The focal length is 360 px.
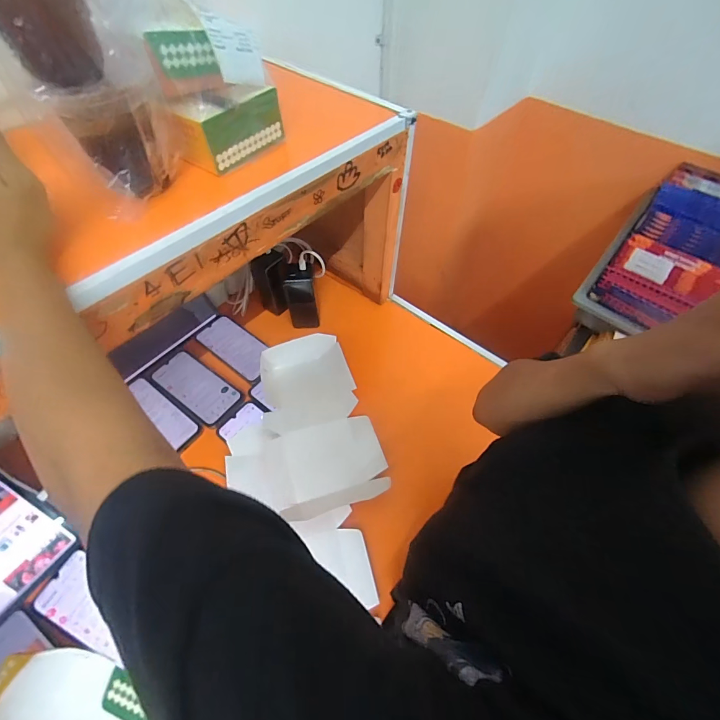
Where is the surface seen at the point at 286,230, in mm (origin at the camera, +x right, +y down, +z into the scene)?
(-88, -156, 437)

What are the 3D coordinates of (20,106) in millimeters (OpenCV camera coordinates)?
(-431, -321, 462)

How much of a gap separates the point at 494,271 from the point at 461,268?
0.106m

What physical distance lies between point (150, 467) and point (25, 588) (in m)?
0.495

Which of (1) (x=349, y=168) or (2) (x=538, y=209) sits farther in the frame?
(2) (x=538, y=209)

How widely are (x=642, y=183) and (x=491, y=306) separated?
52.1 cm

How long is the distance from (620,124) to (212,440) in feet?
3.543

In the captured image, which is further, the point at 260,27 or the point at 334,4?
the point at 260,27

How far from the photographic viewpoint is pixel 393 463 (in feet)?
1.882

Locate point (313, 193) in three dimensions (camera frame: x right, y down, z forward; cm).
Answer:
(-5.5, -20.1, 43.7)

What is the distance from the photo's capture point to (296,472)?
563 millimetres

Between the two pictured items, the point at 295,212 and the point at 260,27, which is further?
the point at 260,27

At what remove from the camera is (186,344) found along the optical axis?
0.692 meters

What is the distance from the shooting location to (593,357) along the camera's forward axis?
0.739 ft

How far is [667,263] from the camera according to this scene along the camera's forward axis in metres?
0.616

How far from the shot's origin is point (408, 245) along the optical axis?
3.925ft

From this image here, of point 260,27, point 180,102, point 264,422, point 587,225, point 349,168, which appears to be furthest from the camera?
point 587,225

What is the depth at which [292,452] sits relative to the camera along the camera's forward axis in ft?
1.883

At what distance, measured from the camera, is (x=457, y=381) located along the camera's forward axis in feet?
2.124

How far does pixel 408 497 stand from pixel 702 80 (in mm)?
958

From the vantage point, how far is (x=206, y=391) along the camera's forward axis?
2.088 feet

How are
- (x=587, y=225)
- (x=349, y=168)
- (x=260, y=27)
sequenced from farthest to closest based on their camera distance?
(x=587, y=225) > (x=260, y=27) > (x=349, y=168)

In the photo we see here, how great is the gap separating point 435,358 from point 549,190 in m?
0.670
